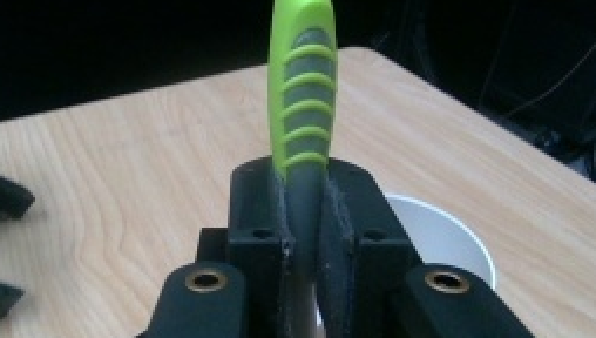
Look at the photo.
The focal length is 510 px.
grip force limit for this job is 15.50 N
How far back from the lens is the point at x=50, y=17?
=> About 96 centimetres.
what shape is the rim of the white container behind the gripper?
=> round
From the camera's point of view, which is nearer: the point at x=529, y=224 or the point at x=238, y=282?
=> The point at x=238, y=282 is nearer the lens.
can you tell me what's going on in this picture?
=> a black gripper is holding an object with a ribbed green and grey handle above a light wooden table, with a white container behind it.
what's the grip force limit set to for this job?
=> 15.50 N
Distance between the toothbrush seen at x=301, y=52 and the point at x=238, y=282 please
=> Just about 4 centimetres.
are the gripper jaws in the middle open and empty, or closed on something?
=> closed on something
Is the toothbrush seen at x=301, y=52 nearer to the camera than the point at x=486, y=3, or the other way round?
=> Pretty sure it's the toothbrush seen at x=301, y=52.
